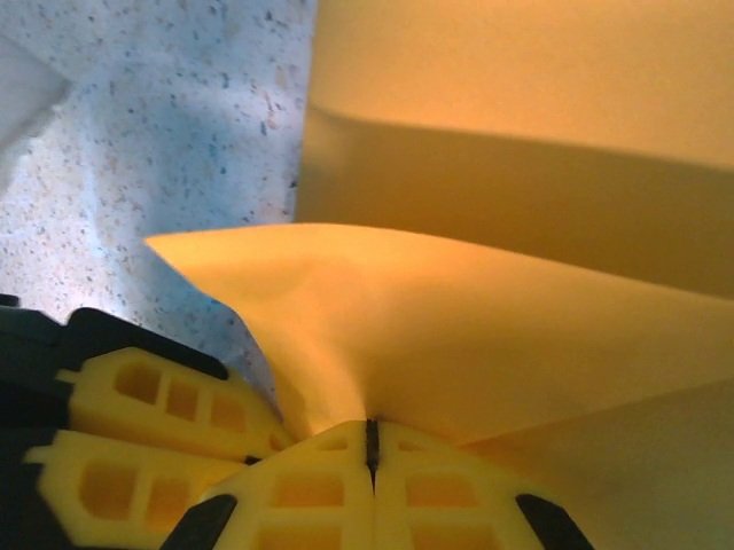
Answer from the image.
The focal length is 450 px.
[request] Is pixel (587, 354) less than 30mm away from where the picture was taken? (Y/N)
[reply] N
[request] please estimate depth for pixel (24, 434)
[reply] 77mm
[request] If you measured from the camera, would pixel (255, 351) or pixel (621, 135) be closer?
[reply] pixel (621, 135)
